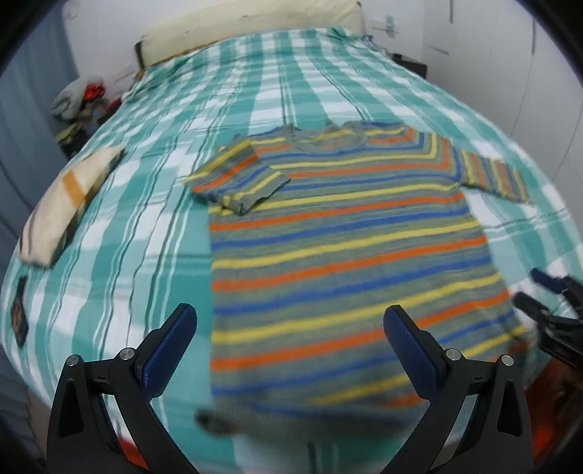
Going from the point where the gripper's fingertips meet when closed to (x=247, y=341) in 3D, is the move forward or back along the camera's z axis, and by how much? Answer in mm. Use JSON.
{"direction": "forward", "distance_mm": 70}

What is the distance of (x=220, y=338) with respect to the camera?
0.20 meters

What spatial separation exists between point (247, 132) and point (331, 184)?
0.792 ft

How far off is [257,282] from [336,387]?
0.14 metres

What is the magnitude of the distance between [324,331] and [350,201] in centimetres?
17.1

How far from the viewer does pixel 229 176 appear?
0.32m

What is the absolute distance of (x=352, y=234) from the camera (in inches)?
10.17

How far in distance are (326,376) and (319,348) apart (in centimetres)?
2.7

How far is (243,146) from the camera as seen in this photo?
32.7 cm

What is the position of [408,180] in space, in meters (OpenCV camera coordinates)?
(0.186, -0.095, 0.304)

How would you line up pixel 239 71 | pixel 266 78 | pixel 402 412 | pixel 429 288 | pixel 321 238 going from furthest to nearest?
pixel 239 71 > pixel 266 78 > pixel 321 238 > pixel 429 288 > pixel 402 412

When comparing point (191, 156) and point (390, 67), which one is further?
point (390, 67)

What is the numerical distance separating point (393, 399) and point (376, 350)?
2.09 inches

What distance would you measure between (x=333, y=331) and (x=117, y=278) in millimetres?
293

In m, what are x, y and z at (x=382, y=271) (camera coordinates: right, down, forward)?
(0.102, 0.032, 0.225)

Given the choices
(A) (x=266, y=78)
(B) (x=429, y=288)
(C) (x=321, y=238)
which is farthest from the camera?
(A) (x=266, y=78)

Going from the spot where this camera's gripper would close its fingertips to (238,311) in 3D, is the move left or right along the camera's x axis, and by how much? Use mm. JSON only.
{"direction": "left", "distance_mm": 50}

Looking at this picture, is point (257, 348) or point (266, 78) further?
point (266, 78)

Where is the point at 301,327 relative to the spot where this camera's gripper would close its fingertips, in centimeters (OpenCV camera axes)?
(1.3, 4.7, 7.2)

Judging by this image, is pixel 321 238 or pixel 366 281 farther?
pixel 321 238

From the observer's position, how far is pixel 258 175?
33.1 centimetres

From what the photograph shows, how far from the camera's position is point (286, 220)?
11.09 inches

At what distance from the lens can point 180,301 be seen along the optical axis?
0.23 m

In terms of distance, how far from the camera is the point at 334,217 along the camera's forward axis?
0.28 m

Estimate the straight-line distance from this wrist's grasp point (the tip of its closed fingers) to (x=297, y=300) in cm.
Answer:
9.2

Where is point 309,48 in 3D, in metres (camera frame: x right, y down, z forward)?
(0.127, -1.161, 0.979)

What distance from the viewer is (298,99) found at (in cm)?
53.0
